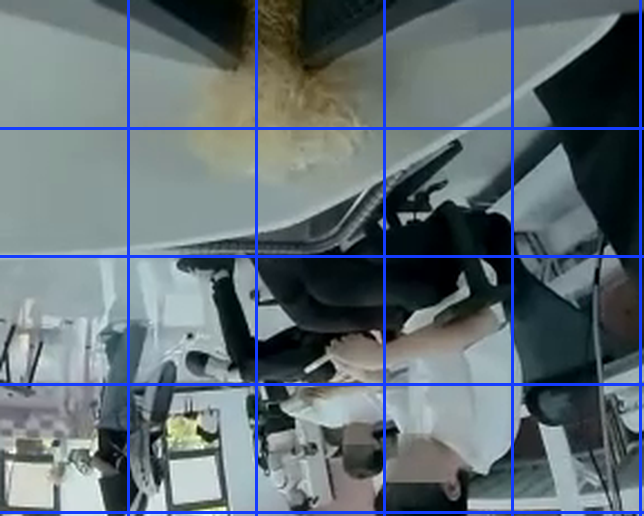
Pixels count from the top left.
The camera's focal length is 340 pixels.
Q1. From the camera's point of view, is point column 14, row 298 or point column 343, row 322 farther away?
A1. Point column 14, row 298.

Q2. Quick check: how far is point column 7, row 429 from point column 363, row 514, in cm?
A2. 376 cm.

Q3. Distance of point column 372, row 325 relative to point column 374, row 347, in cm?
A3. 28 cm.

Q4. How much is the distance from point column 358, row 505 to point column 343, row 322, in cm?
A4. 378 cm.

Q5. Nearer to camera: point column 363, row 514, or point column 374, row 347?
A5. Point column 374, row 347.

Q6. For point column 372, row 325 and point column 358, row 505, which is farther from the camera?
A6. Point column 358, row 505.

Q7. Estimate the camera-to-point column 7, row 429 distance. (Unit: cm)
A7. 145 cm.

